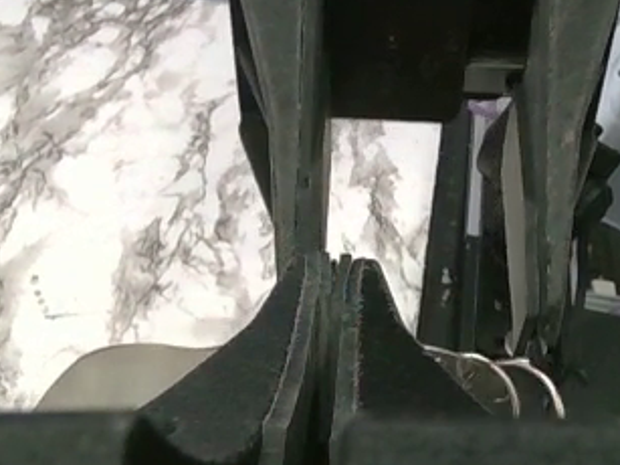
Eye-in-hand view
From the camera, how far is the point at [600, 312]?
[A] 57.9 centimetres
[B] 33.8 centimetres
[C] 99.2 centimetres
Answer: [A] 57.9 centimetres
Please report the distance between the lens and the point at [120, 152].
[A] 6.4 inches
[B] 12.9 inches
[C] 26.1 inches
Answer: [C] 26.1 inches
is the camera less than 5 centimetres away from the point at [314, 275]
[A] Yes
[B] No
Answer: [B] No
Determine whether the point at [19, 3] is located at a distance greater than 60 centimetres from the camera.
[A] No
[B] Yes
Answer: [B] Yes
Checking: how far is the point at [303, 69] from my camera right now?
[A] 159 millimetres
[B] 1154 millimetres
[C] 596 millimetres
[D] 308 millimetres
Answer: [A] 159 millimetres
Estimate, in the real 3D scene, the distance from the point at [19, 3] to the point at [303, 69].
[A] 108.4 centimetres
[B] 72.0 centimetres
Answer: [B] 72.0 centimetres
